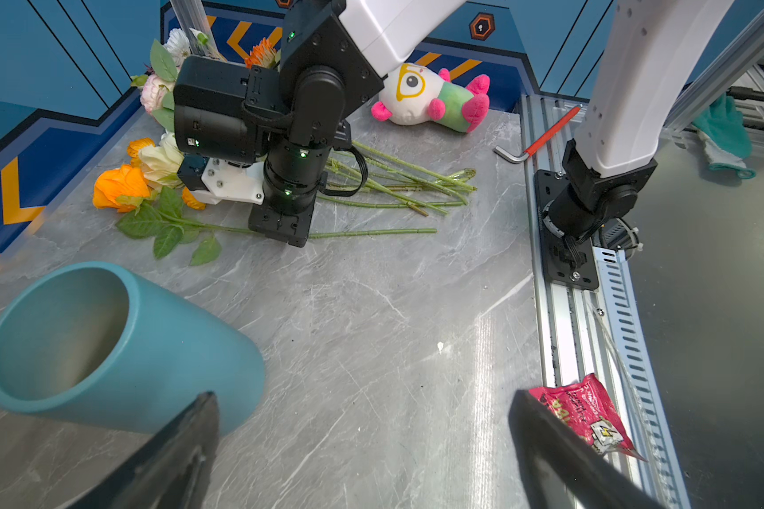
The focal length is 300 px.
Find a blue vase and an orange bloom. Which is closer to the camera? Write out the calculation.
Blue vase: at (141, 355), depth ≈ 15.8 cm
Orange bloom: at (120, 192), depth ≈ 41.5 cm
Compare the depths: 15.8 < 41.5
Closer: blue vase
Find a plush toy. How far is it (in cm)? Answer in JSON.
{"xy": [418, 96], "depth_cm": 50.5}
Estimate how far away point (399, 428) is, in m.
0.32
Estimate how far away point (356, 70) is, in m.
0.20
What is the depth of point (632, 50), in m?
0.24
